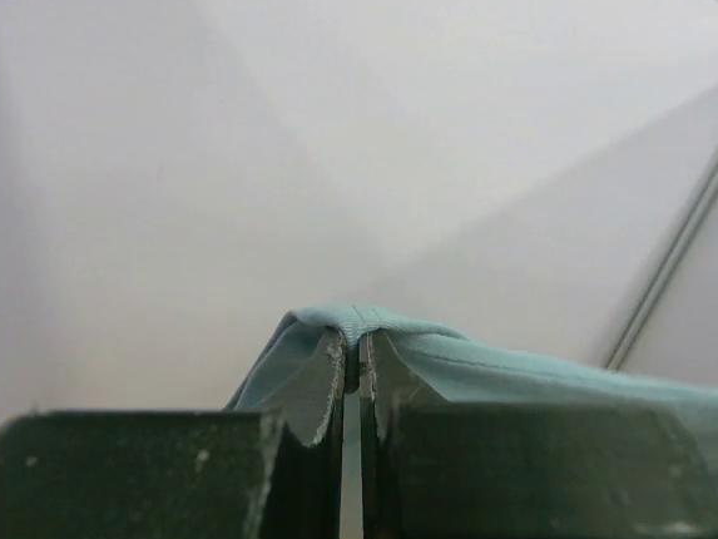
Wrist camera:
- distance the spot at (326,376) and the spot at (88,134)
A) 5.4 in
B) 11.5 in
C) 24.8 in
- C) 24.8 in
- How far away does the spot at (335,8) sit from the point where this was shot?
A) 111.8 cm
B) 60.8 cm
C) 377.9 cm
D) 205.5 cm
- B) 60.8 cm
